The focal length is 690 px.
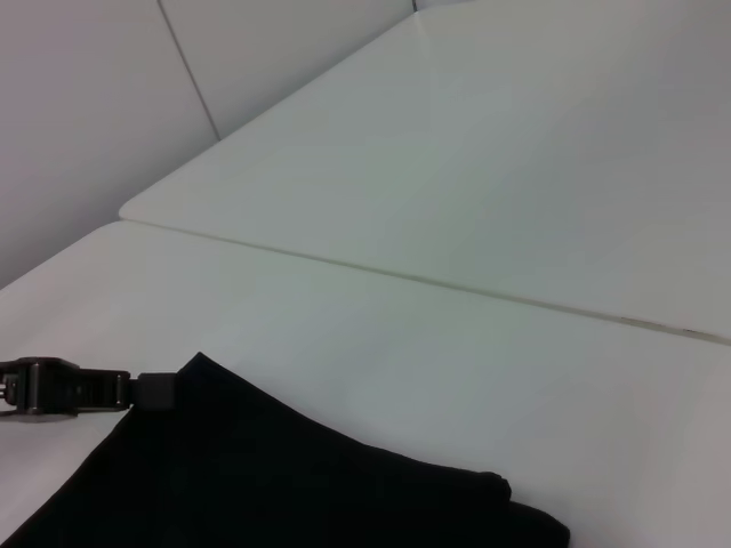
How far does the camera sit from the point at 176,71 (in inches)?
31.48

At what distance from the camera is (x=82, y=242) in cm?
69.6

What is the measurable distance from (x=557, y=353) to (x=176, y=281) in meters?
0.327

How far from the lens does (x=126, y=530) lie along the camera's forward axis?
34.7 centimetres

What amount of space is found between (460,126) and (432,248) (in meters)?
0.210

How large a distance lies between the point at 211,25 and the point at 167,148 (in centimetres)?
15.4

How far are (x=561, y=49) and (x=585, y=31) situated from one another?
48mm

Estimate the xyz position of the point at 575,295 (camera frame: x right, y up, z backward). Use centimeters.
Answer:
(11.8, -1.0, -40.5)

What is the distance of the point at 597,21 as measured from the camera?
0.783m

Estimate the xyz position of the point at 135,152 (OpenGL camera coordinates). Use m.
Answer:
(-0.267, 0.141, -0.786)

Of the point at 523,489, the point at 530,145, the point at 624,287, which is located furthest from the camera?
the point at 530,145

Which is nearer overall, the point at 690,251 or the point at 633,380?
the point at 633,380

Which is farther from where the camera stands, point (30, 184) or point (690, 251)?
point (30, 184)

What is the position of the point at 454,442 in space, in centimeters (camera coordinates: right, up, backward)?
(4.0, -8.1, -34.0)

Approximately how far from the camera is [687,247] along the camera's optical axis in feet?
1.352

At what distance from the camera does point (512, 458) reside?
32.2cm

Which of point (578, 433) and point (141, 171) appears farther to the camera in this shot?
point (141, 171)

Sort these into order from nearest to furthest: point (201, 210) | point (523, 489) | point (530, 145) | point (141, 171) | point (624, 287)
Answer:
1. point (523, 489)
2. point (624, 287)
3. point (530, 145)
4. point (201, 210)
5. point (141, 171)

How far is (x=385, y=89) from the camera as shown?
0.809 meters

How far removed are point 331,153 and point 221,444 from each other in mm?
385

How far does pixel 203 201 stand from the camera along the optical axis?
0.691 metres

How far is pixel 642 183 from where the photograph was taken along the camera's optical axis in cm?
48.3

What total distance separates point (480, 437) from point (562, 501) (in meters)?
0.053
